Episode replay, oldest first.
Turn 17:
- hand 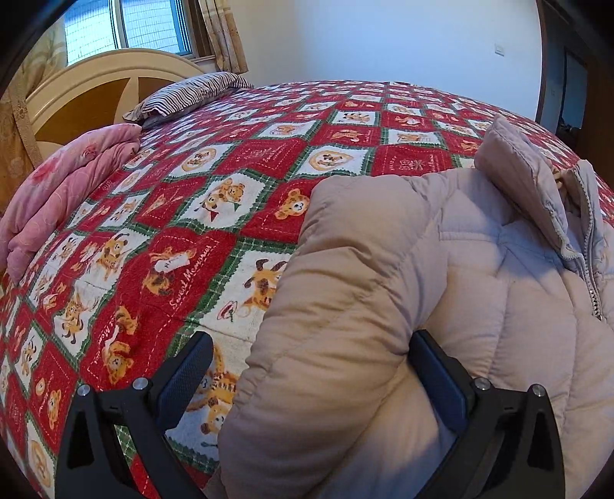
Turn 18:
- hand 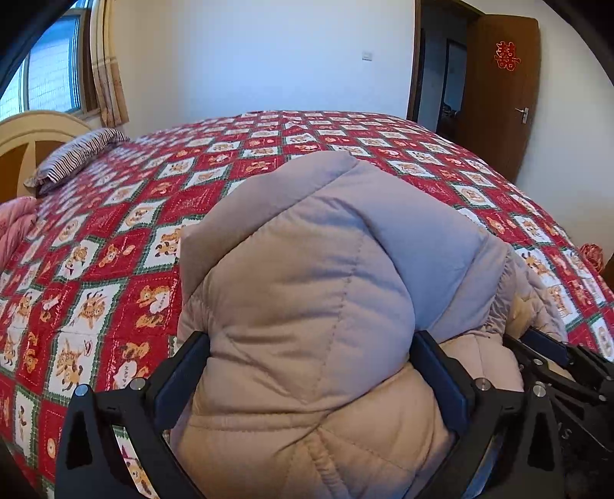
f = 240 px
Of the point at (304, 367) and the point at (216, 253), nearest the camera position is the point at (304, 367).
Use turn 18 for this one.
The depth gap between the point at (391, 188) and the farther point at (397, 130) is 57.0 centimeters.
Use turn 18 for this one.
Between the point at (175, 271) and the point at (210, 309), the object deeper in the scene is the point at (175, 271).
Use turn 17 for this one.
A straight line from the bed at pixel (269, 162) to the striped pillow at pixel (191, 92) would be 90.6 centimeters long.
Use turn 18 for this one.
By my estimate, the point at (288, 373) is 7.7 centimeters from the camera.
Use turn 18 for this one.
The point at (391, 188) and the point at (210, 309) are 9.6 centimeters apart.
